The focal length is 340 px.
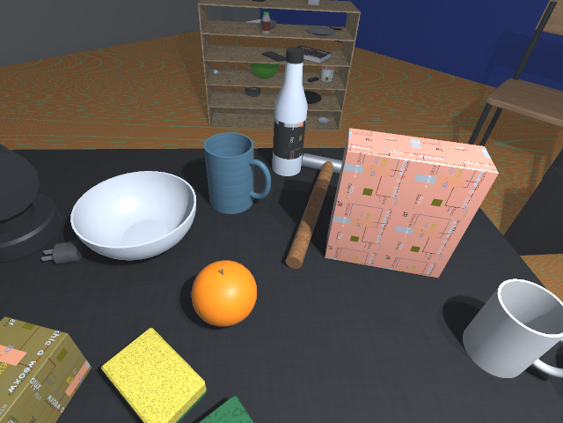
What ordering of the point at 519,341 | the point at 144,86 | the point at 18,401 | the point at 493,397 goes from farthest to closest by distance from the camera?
the point at 144,86
the point at 493,397
the point at 519,341
the point at 18,401

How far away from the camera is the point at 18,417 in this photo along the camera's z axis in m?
0.294

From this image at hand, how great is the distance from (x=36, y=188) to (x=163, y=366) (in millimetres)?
315

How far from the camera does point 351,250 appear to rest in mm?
505

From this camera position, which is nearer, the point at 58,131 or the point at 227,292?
the point at 227,292

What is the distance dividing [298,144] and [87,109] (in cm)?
218.8

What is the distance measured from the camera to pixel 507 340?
36.6 cm

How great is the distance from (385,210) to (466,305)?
0.602 feet

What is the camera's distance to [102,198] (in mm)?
536

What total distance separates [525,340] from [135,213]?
55.7 centimetres

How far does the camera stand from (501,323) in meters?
0.365

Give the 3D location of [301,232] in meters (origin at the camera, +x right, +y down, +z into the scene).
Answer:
(0.031, 0.032, 0.531)

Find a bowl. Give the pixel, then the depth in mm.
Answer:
(135, 214), 565 mm

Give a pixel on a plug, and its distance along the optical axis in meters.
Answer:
(64, 252), 0.479 meters

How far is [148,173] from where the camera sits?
1.836 feet

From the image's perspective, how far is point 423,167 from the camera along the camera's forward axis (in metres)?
0.396

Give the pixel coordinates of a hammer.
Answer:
(312,206)

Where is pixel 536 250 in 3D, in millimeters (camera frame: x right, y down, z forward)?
(1097, 169, 1458)

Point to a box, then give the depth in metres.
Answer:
(405,200), 0.429 metres

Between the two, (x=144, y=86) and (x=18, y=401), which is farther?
(x=144, y=86)

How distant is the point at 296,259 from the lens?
1.613ft
